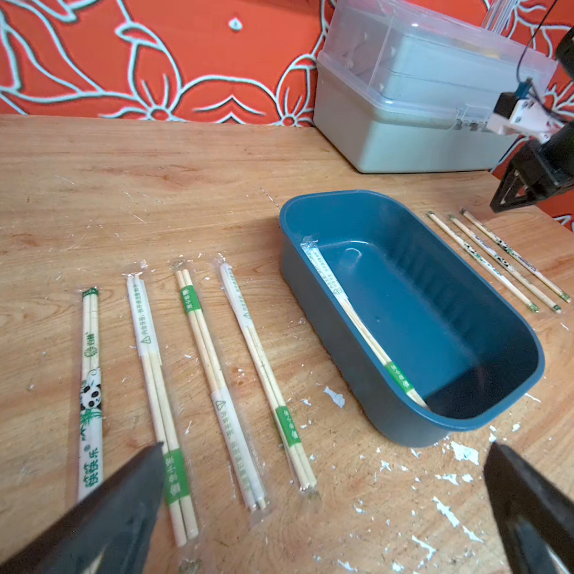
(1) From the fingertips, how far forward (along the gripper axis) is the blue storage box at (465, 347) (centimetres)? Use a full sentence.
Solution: Looking down the gripper's axis, the fingertips are behind the blue storage box by 19.5 cm.
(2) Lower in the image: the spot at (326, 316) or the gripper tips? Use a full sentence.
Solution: In the image, the gripper tips appear lower than the spot at (326, 316).
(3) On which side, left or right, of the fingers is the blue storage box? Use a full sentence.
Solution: Compared with the jaws, the blue storage box is off to the right.
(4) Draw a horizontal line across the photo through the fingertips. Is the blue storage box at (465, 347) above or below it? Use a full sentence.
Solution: In the photo, the blue storage box at (465, 347) is above the fingertips.
